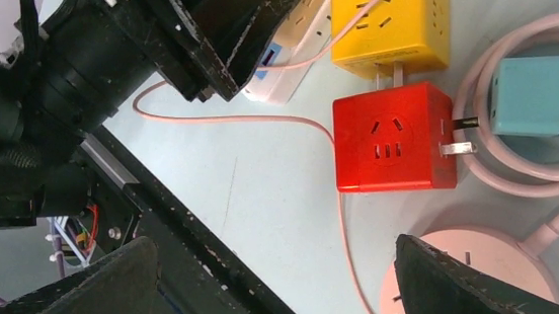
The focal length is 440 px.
Were both items moved onto the same ray from the camera without changing their distances, which would be the occluder, the yellow cube at (400, 34) or the white power strip at (271, 86)?
the yellow cube

Which sideways error, left or right from the camera's view, does the gripper have when the yellow cube at (400, 34) is the reference?
left

For someone opposite the camera, to bring the yellow cube at (400, 34) closer to the white power strip at (271, 86), should I say move it to your right or left?
right

